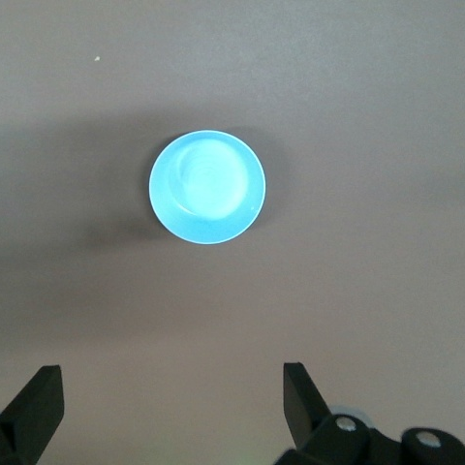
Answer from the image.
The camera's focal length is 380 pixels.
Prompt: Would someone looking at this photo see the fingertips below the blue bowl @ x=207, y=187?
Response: yes

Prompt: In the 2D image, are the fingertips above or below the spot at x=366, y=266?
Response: below

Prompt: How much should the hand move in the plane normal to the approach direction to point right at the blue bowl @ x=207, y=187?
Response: 24 millimetres right, 81 millimetres up

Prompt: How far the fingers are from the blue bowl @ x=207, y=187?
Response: 288 millimetres

